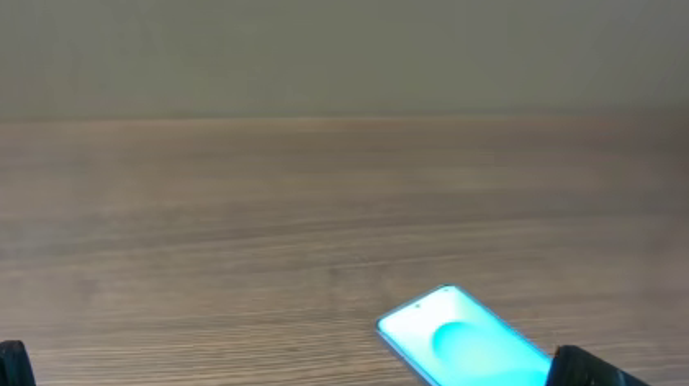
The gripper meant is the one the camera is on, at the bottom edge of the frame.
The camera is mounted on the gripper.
At what distance from the camera does the phone @ <473, 359> appear (inches)?
Answer:
Roughly 12.0 in
left/right distance from the fingertips to the phone @ <473, 359>
Answer in inches.
Answer:
4.0 in right
